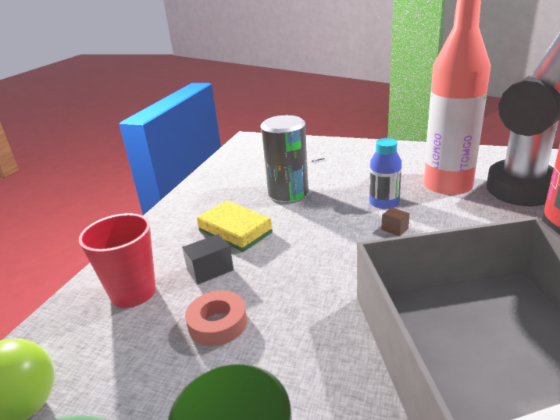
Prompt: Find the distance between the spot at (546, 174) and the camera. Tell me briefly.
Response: Around 65.5 centimeters.

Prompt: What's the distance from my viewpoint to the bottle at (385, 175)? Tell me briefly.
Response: Looks like 64.7 centimeters.

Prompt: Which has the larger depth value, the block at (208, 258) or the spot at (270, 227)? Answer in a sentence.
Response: The spot at (270, 227) is further.

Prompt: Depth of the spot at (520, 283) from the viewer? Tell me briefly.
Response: 50.7 centimeters from the camera.

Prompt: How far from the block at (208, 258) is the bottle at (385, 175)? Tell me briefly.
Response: approx 27.7 centimeters

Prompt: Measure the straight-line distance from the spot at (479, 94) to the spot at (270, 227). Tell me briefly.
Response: ~34.1 centimeters

